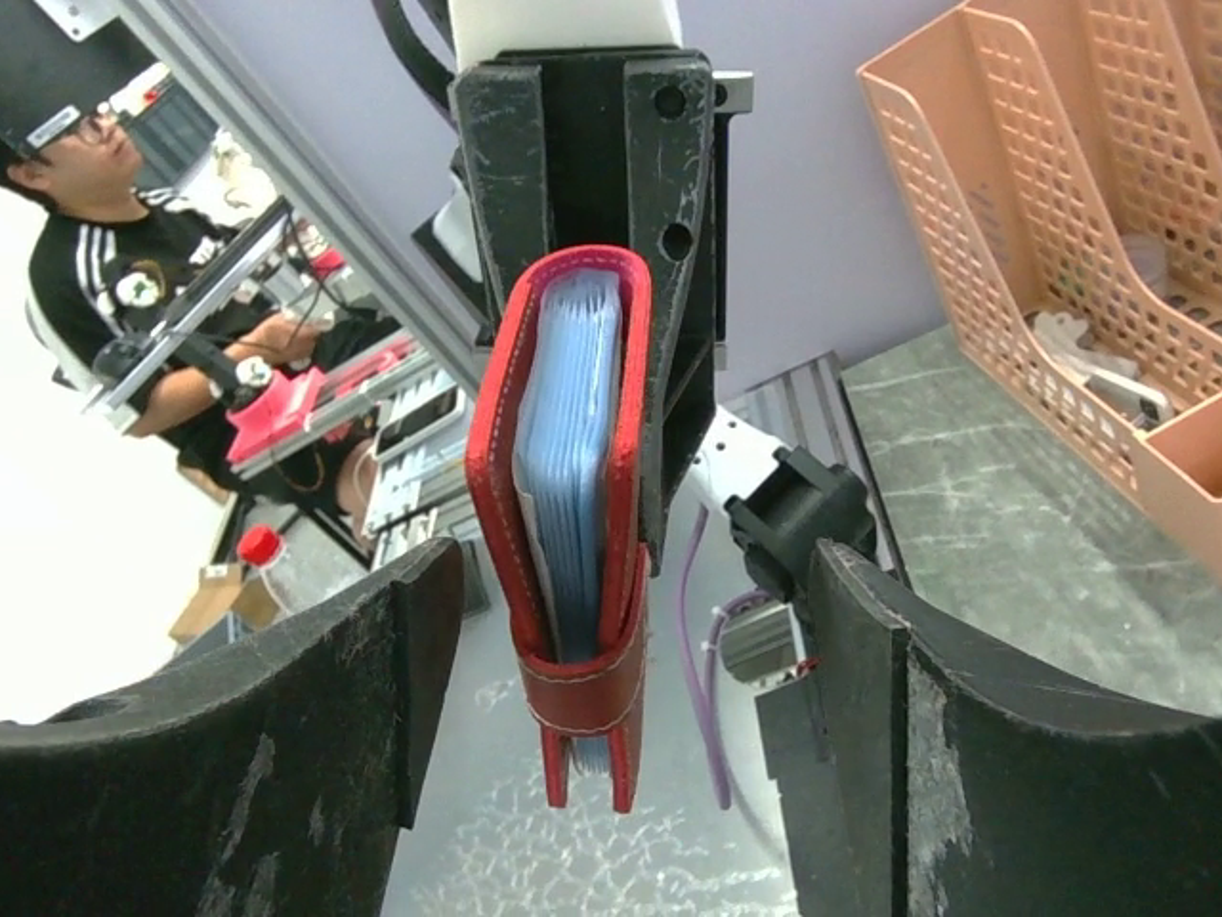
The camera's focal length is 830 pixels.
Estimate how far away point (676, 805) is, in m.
0.583
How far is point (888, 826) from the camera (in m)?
0.095
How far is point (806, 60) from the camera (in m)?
0.636
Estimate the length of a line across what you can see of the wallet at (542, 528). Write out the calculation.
True size ~ 2.5 cm
Edge pixels: (481, 528), (636, 530)
Size in the image = sqrt((636 - 481)**2 + (530 - 528)**2) = 155 px
